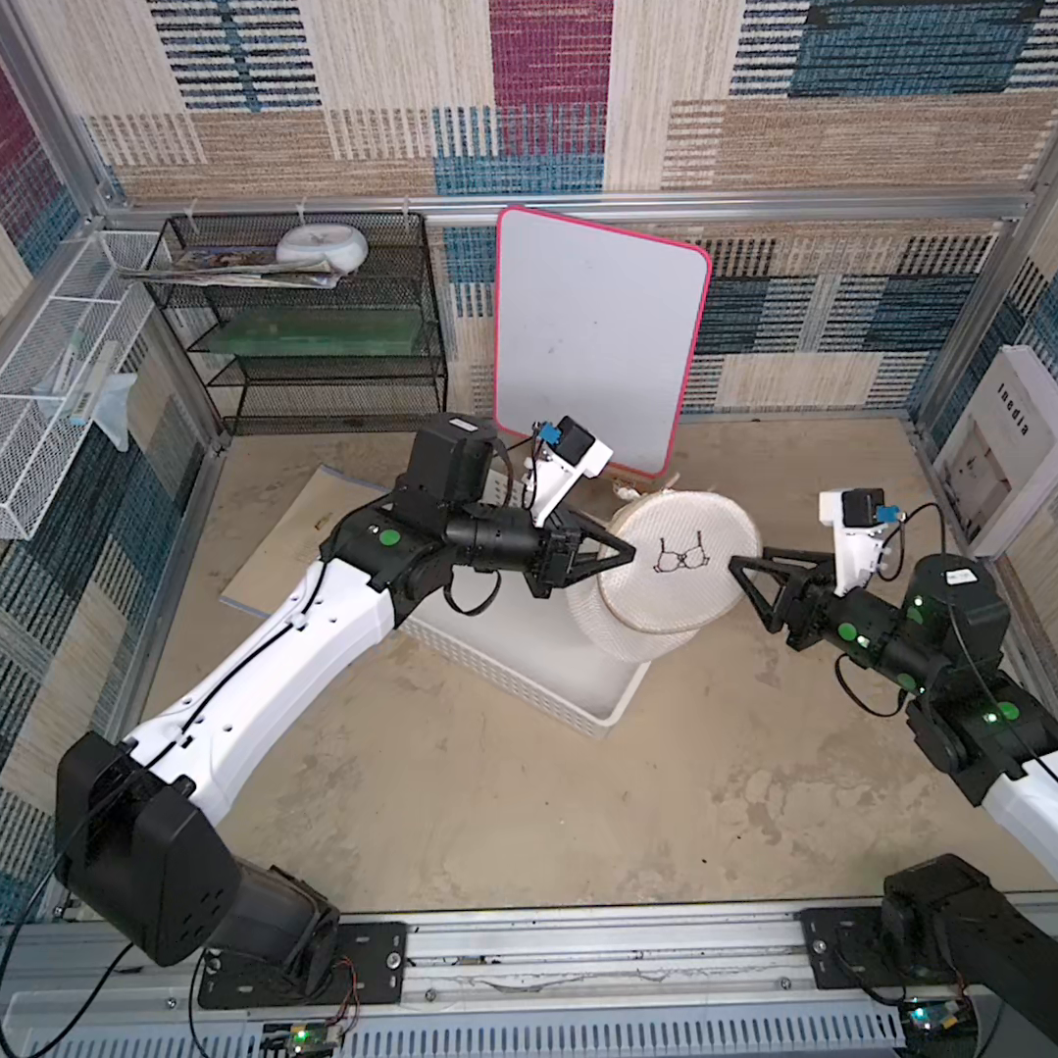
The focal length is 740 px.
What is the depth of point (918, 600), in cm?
56.4
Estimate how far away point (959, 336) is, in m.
1.107
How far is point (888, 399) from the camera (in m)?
1.251
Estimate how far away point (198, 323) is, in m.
1.102
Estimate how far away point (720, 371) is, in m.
1.203
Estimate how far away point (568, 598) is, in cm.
76.9
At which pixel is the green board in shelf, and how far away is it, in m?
(242, 332), 1.005 m
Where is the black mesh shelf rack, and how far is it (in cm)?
(295, 330), 101.4 cm
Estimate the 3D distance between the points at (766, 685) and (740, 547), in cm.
31.3
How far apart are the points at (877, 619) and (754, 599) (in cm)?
10.5
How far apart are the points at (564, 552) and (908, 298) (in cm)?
78.6
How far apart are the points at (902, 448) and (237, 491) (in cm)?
106.0
